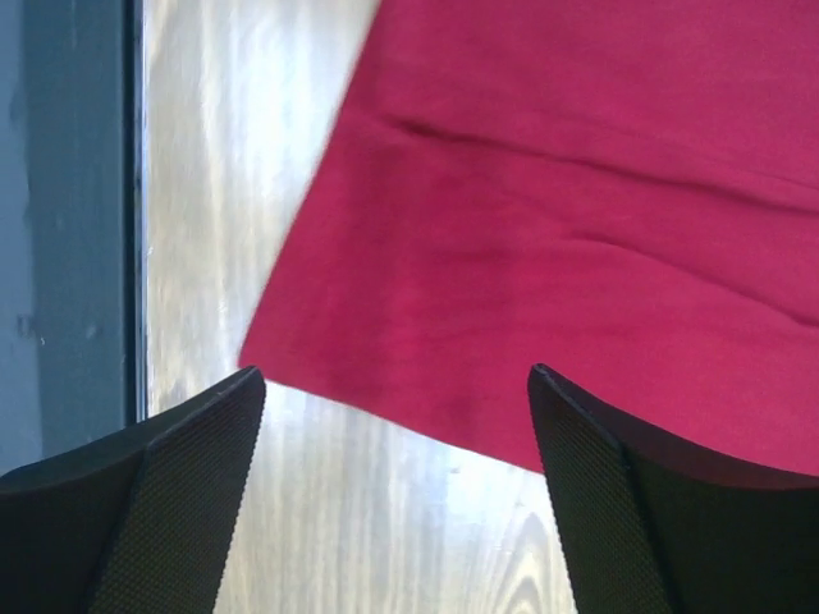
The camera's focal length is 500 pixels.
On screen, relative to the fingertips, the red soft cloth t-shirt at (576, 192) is higher.
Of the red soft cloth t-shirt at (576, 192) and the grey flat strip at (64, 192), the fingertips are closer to the red soft cloth t-shirt.
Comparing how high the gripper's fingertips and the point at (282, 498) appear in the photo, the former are higher.
